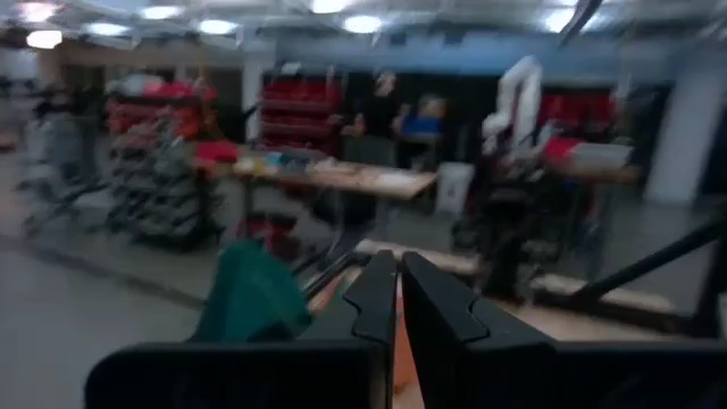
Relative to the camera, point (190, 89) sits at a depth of 3.446 metres.
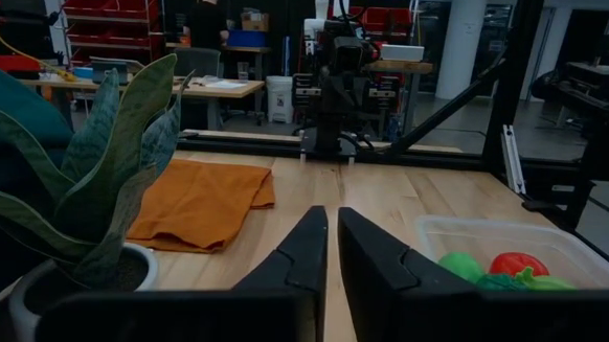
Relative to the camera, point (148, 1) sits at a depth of 4.181 metres.
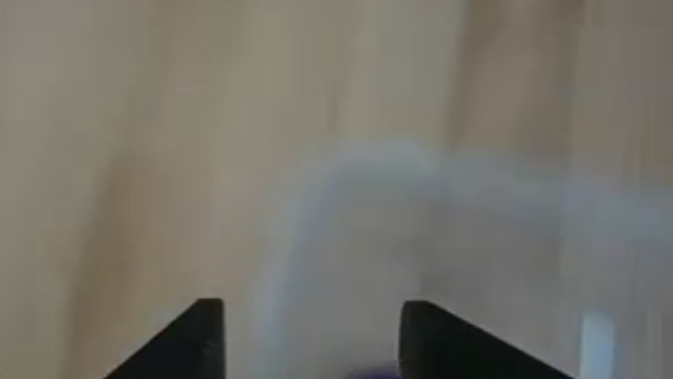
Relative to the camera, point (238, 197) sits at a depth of 0.288 metres.
